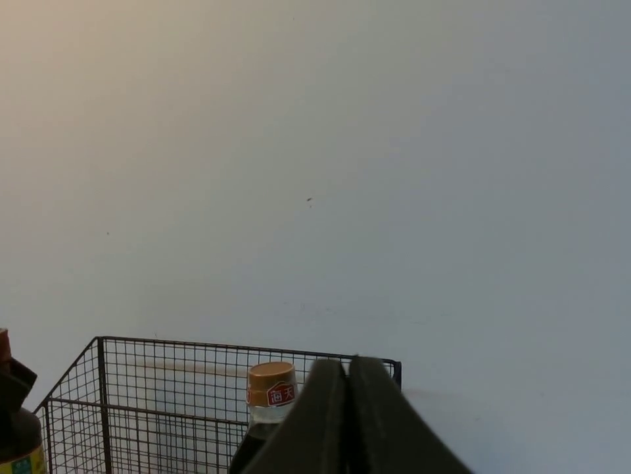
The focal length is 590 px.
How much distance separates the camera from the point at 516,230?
574mm

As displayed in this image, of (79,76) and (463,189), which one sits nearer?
(463,189)

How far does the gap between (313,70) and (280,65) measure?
0.037 meters

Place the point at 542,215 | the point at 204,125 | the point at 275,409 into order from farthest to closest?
the point at 204,125 > the point at 542,215 > the point at 275,409

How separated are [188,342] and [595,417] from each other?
44.3 cm

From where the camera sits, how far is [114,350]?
2.447 feet

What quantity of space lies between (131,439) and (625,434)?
56.0cm

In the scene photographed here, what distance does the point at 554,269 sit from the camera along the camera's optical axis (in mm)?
569

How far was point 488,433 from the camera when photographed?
612 mm

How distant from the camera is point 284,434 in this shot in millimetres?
86

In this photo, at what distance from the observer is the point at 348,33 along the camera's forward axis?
0.601 meters

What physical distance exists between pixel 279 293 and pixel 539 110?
326 millimetres

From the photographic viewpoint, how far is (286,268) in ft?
2.158

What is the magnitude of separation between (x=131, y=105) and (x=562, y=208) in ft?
1.568

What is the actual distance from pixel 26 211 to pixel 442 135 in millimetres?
526

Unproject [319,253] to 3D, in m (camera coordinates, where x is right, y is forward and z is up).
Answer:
(0.004, 0.643, -0.017)

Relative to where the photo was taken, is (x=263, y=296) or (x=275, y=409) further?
(x=263, y=296)

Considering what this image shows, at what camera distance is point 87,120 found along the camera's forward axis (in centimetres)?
71.5

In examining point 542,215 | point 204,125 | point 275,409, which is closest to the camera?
point 275,409

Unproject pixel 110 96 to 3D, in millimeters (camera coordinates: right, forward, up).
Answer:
(-237, 700, 162)

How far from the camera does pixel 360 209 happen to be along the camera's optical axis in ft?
2.037

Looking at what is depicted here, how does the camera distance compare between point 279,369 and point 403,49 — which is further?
point 403,49

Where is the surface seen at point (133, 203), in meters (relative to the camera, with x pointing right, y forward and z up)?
(-0.215, 0.710, 0.040)
